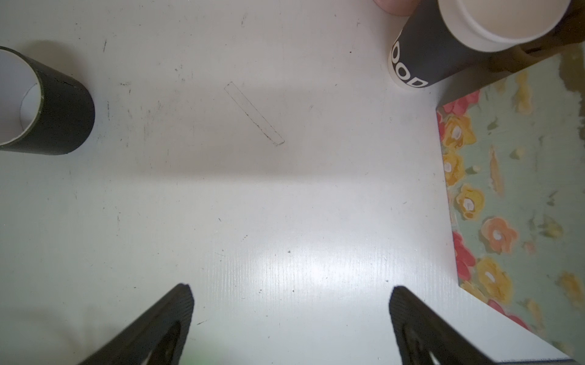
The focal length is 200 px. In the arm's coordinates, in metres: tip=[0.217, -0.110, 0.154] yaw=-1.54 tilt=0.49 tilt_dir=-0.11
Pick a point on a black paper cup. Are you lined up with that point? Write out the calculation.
Black paper cup: pixel (53, 102)
Where the gripper would land: (280, 231)
Error right in the picture ≈ -0.213 m
Error up in the picture ≈ 0.125 m
Picture right, in the arm's axes = (cos(yaw), sin(yaw)) = (cos(-1.54), sin(-1.54)) = (0.031, -1.000)
Picture up, in the arm's axes = (-sin(yaw), cos(yaw)) = (1.000, 0.031)
Move = error right * picture right + error up * picture up = -0.213 * (0.031, -1.000) + 0.125 * (1.000, 0.031) = (0.118, 0.217) m
Goal = tip + move = (0.217, -0.110) + (0.118, 0.217) = (0.335, 0.107) m
Length of the move = sqrt(0.118^2 + 0.217^2) = 0.247 m
Lined up (within 0.02 m)? 0.247 >= 0.02, so no
